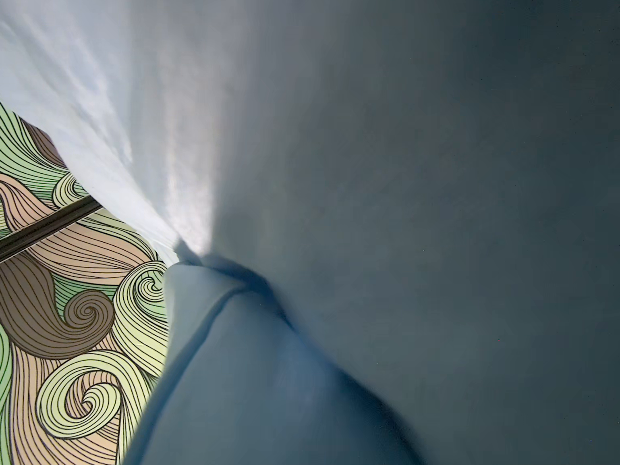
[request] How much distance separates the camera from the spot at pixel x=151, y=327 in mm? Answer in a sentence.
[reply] It's about 821 mm away.
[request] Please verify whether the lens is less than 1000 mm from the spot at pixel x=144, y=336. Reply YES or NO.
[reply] YES
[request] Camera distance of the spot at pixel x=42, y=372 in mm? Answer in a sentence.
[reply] The depth is 746 mm.
